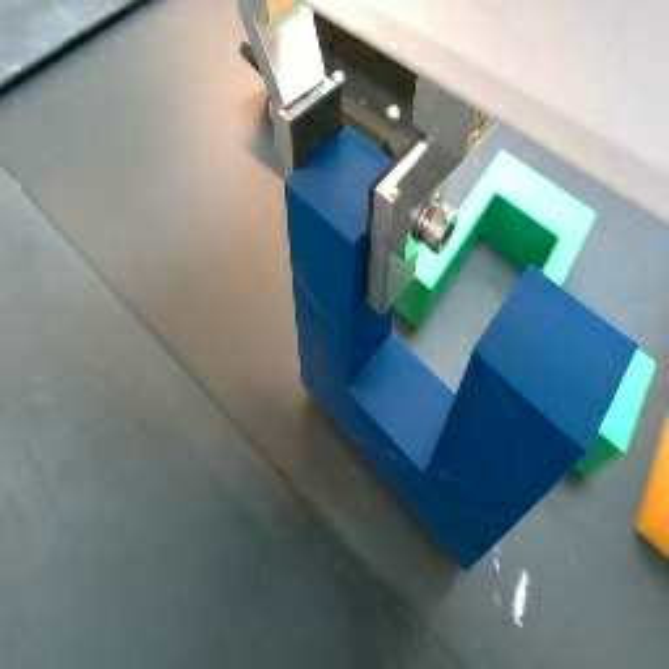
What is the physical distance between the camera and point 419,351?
230 mm

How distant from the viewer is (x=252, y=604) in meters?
0.135

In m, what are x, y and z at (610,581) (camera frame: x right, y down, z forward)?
(0.129, 0.085, 0.184)

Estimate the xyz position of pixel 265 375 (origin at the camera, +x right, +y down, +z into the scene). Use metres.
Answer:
(-0.034, 0.017, 0.222)

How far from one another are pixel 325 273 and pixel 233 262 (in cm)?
12.8

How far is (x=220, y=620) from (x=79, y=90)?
32.5cm

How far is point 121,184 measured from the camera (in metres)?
0.277

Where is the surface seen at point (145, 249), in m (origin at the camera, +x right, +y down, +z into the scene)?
(-0.114, -0.040, 0.254)

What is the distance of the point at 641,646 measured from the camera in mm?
174

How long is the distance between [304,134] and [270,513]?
112 millimetres

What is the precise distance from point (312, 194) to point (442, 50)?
0.061 m

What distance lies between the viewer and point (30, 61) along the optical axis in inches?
12.50

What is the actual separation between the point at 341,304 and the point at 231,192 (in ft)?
0.540

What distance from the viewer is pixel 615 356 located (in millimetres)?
102

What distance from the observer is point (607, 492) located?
0.656ft

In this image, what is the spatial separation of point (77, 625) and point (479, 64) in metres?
0.134

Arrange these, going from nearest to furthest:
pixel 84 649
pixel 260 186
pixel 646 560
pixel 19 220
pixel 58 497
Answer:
1. pixel 84 649
2. pixel 58 497
3. pixel 646 560
4. pixel 19 220
5. pixel 260 186

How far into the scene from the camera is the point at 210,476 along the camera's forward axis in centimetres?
16.6

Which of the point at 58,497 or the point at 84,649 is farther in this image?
the point at 58,497

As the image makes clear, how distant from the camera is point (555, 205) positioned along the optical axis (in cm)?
23.6

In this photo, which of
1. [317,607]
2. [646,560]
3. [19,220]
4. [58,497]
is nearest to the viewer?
[58,497]

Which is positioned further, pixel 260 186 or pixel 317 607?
pixel 260 186
